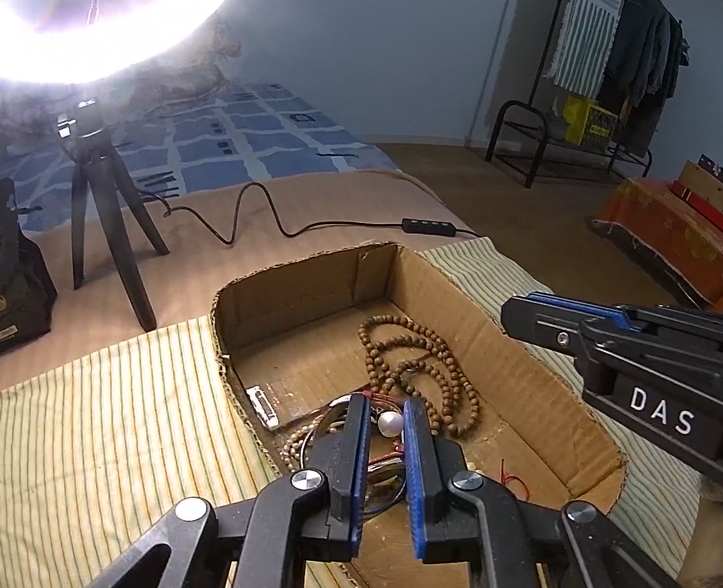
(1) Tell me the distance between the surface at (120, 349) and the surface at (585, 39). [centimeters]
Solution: 212.1 cm
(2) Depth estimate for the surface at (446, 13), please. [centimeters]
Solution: 139.3 cm
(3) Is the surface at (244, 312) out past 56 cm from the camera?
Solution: no
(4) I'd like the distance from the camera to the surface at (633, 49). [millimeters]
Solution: 1277 mm
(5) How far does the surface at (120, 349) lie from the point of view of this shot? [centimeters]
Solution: 25.7 cm
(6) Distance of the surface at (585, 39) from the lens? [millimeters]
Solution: 1281 mm
